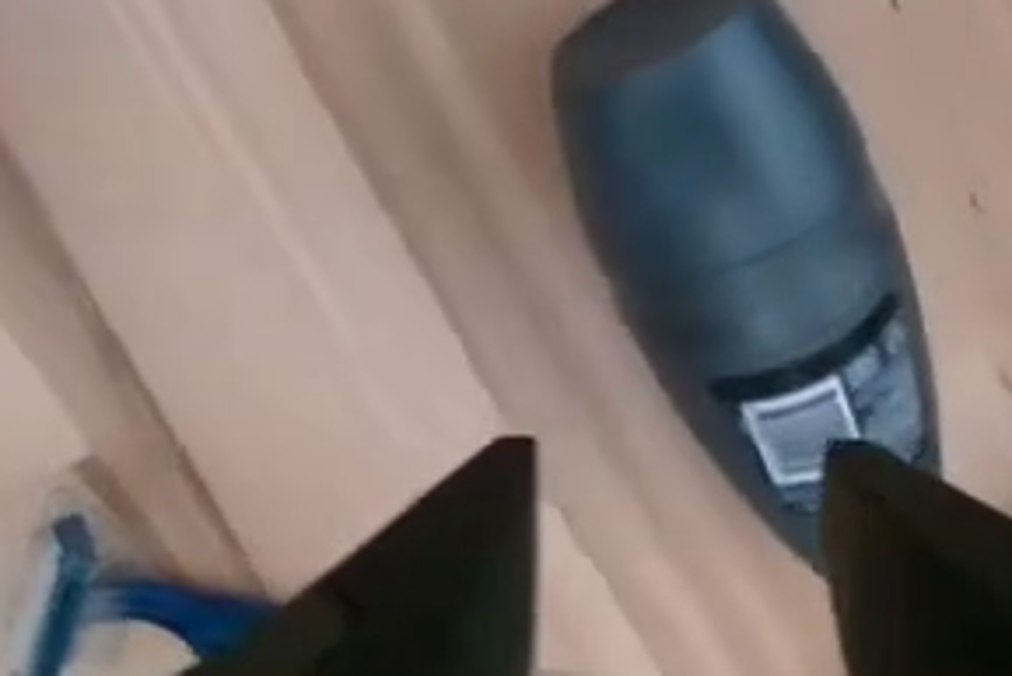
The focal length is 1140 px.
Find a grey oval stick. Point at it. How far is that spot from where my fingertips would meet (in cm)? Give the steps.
Where the fingertips would meet: at (688, 499), depth ≈ 11.0 cm
Grey oval stick: at (747, 257), depth ≈ 15.9 cm
Forward = object depth − fingertip depth = 15.9 − 11.0 = 4.9 cm
Right of the fingertips ≈ 1.3 cm
Down from the fingertips ≈ -2.5 cm
Total distance = √(forward² + right² + down²) = √(4.9² + 1.3² + (-2.5)²) = 5.7 cm
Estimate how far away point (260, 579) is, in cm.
21.2
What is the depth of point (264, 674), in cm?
6.3
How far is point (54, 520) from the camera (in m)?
0.205
